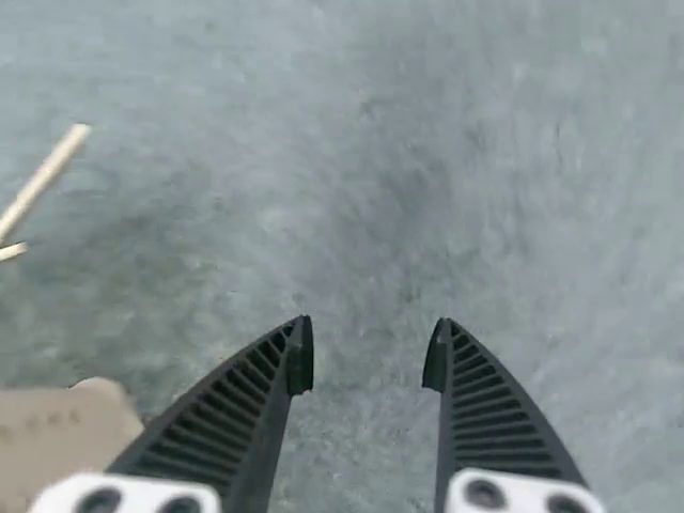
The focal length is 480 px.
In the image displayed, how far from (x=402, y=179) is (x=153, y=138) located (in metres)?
0.15

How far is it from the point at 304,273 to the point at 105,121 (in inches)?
5.97

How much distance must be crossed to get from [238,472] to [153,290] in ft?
0.67

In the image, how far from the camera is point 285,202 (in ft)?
0.92

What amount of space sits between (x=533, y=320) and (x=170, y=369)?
0.646ft

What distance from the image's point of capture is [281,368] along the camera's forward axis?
4.44 inches

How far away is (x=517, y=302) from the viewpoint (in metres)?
0.27

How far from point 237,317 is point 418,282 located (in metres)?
0.10

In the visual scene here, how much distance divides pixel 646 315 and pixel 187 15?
0.32 m

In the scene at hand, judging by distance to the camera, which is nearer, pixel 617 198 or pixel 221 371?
pixel 221 371

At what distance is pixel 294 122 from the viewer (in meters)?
0.29

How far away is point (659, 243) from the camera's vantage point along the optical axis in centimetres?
26.9

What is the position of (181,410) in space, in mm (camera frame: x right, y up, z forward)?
(-30, -30, 93)

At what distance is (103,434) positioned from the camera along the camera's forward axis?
21.7 centimetres

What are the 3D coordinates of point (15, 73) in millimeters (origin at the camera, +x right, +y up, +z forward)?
(-198, 110, 298)

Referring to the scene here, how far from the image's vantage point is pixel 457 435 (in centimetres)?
9.2

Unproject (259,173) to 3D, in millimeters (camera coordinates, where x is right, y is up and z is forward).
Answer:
(-46, 46, 285)

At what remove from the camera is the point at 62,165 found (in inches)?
11.30

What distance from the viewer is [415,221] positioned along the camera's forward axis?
0.907 ft

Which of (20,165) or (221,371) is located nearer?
(221,371)
